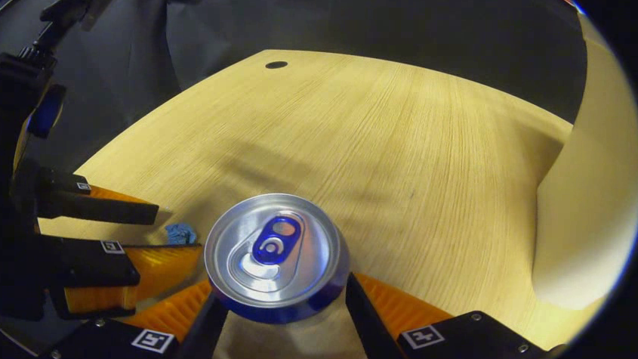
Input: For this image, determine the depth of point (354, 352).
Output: 14.1 cm.
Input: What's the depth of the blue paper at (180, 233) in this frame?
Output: 21.6 cm.
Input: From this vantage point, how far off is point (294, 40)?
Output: Its depth is about 56.0 cm.
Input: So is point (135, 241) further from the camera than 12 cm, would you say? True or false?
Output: true
